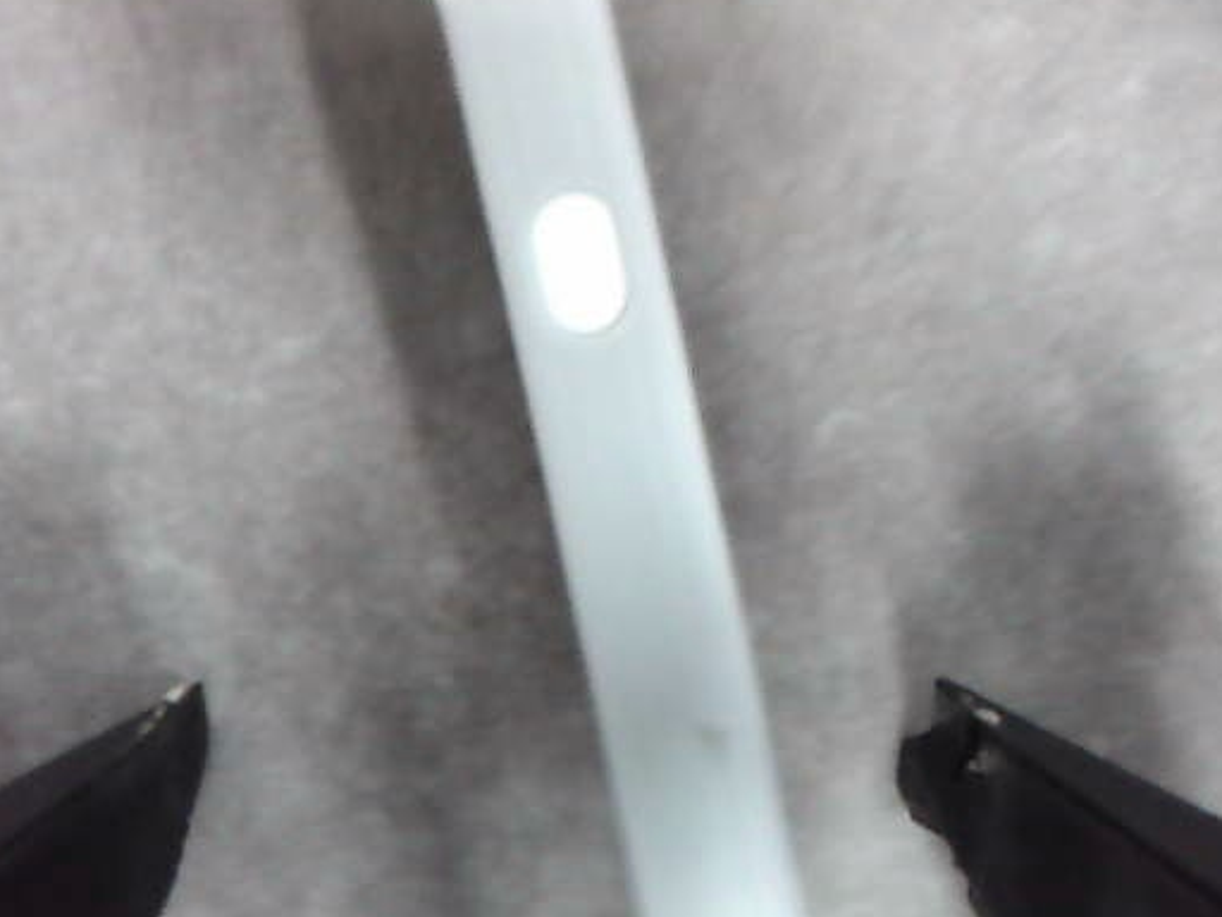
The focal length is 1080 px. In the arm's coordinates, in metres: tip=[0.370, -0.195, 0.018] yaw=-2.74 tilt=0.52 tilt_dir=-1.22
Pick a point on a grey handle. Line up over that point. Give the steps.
Grey handle: at (619, 528)
Spot straight below the gripper: (565, 720)
Error right in the image ≈ 0.005 m
Error up in the image ≈ 0.023 m
Image right, in the arm's axes = (cos(yaw), sin(yaw)) = (cos(-2.74), sin(-2.74)) = (-0.920, -0.391)
Image up, in the arm's axes = (-sin(yaw), cos(yaw)) = (0.391, -0.920)
Move = error right × image right + error up × image up = 0.005 × (-0.920, -0.391) + 0.023 × (0.391, -0.920) = (0.004, -0.023) m
Goal = tip + move = (0.370, -0.195) + (0.004, -0.023) = (0.374, -0.218) m
Length of the move = √(0.004² + (-0.023)²) = 0.023 m
Already lined up (within 0.02 m)? 0.023 ≥ 0.02, so no
